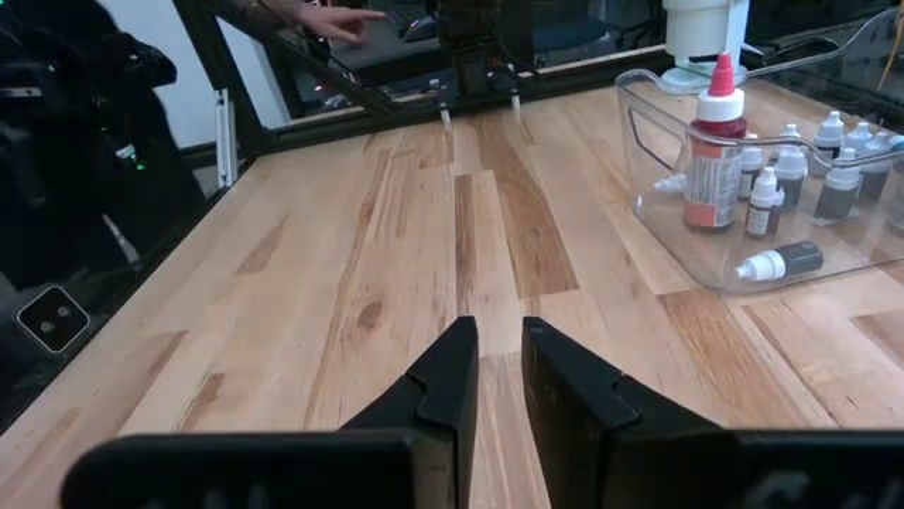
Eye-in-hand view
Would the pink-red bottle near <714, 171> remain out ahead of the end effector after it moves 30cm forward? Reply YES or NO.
NO
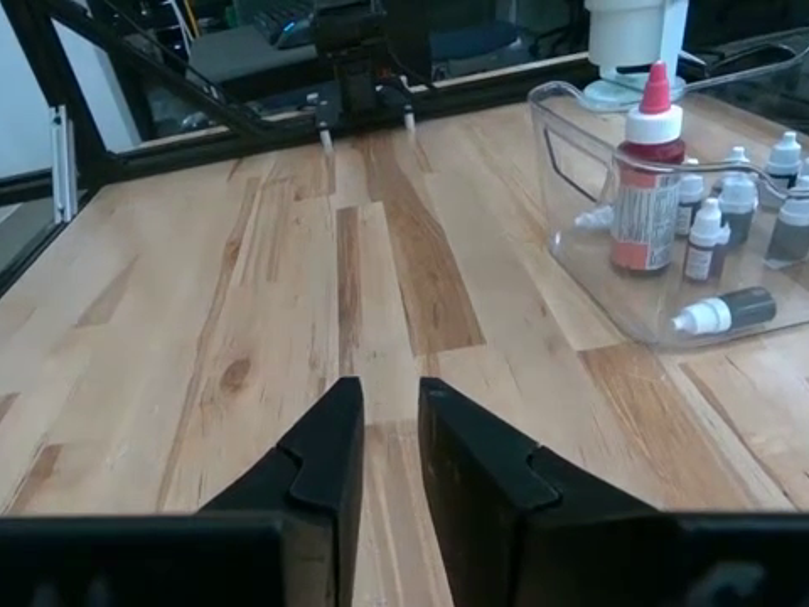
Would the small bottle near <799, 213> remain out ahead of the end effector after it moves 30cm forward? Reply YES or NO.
NO
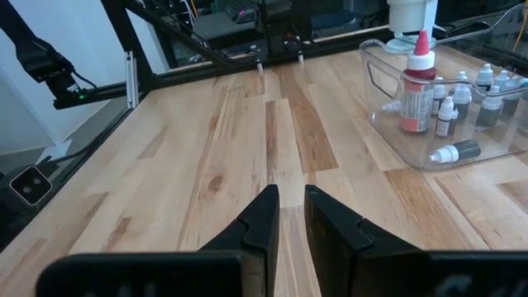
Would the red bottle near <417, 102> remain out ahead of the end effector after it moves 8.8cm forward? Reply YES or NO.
YES
